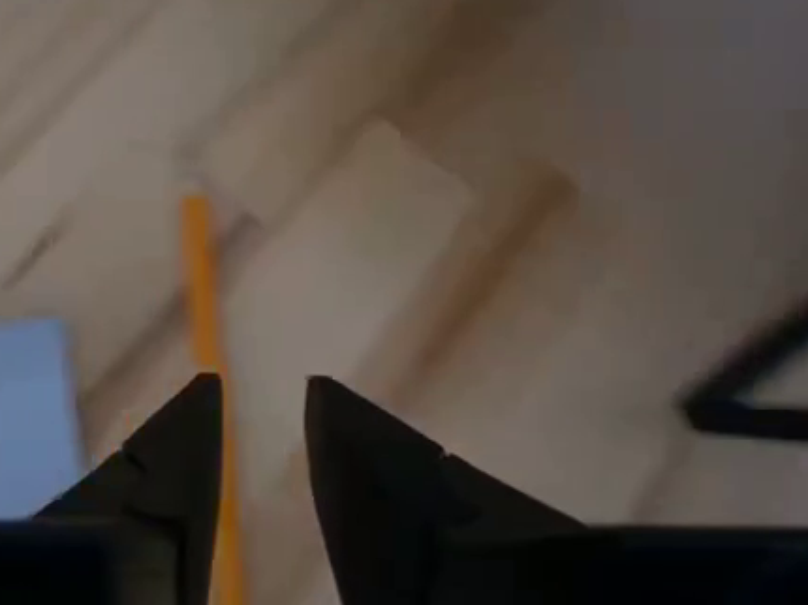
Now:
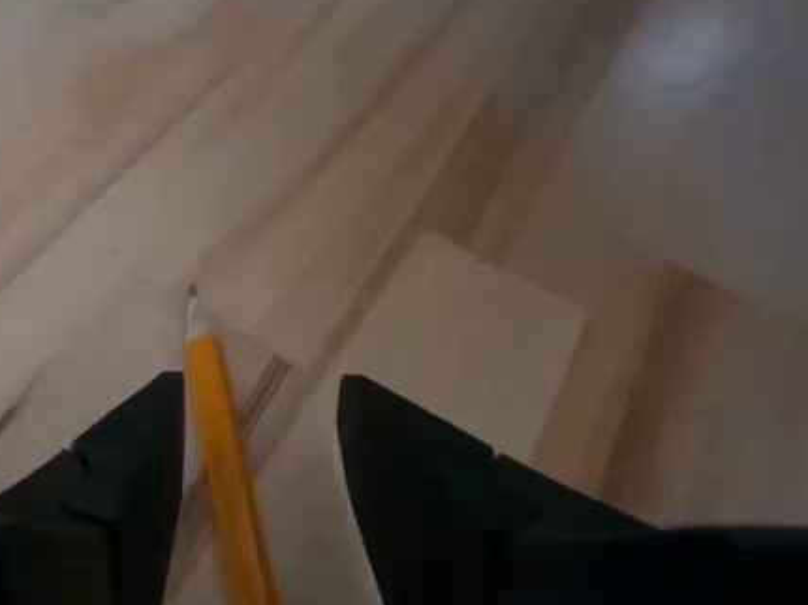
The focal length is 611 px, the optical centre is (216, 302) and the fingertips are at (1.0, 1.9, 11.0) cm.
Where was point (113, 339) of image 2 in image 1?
[127, 189]
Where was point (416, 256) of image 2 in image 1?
[367, 139]
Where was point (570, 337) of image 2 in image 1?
[457, 216]
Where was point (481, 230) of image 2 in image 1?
[420, 119]
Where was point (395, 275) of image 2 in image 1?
[349, 153]
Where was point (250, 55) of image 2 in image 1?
out of view
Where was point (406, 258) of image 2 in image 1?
[361, 139]
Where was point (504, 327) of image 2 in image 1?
[414, 206]
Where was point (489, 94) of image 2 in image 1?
out of view
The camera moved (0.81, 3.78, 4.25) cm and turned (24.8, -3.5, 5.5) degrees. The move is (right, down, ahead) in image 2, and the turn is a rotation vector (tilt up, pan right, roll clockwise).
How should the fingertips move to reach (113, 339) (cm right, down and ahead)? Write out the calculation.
In image 1: (127, 189)
Lens distortion: small
With the camera's turn undone = (127, 189) rotated by (-24.8, 3.5, -5.5) degrees = (167, 465)
Parallax in y = 465 - 339 = 126 px
Pixels from centre = 465 - 302 = 163 px
Depth = (focal length * move down - pixels from centre * move ahead) / parallax = (611 * 3.78 - 163 * 4.25) / 126 = (2309.58 - 692.75) / 126 = 1616.83 / 126 = 12.8 cm
Right of the camera = (x - centre x) * depth / focal length = (113 - 216) * 12.8 / 611 = -2.2 cm
Down from the camera = (y - centre y) * depth / focal length = (339 - 302) * 12.8 / 611 = 0.8 cm
From the fingertips = (right, down, depth) - fingertips = (-2.2, 0.8, 12.8) - (1.0, 1.9, 11.0) = (-3.2, -1.1, 1.8) cm
Is that point where the fingertips would close? no
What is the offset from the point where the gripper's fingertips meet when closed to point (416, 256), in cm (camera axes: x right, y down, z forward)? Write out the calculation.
In image 1: (367, 139)
Lens distortion: small
With the camera's turn undone = (367, 139) rotated by (-24.8, 3.5, -5.5) degrees = (400, 392)
Parallax in y = 392 - 256 = 136 px
Pixels from centre = 392 - 302 = 90 px
Depth = (focal length * move down - pixels from centre * move ahead) / parallax = (611 * 3.78 - 90 * 4.25) / 136 = (2309.58 - 382.5) / 136 = 1927.08 / 136 = 14.2 cm
Right of the camera = (x - centre x) * depth / focal length = (416 - 216) * 14.2 / 611 = 4.6 cm
Down from the camera = (y - centre y) * depth / focal length = (256 - 302) * 14.2 / 611 = -1.1 cm
From the fingertips = (right, down, depth) - fingertips = (4.6, -1.1, 14.2) - (1.0, 1.9, 11.0) = (3.6, -3.0, 3.2) cm
Is that point where the fingertips would close? no
